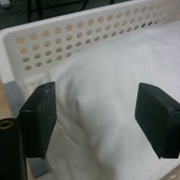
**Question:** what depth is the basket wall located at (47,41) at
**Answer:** 7.7 inches.

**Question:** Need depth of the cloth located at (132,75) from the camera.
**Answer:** 6.0 inches.

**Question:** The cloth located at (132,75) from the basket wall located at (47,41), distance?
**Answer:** 4.4 inches.

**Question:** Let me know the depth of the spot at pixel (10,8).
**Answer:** 46.8 inches.

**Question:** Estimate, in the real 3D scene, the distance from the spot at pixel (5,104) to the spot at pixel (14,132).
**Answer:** 6.6 inches.

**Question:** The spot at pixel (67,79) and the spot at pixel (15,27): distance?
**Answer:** 3.1 inches.

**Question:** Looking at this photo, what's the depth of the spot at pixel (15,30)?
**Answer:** 6.5 inches.

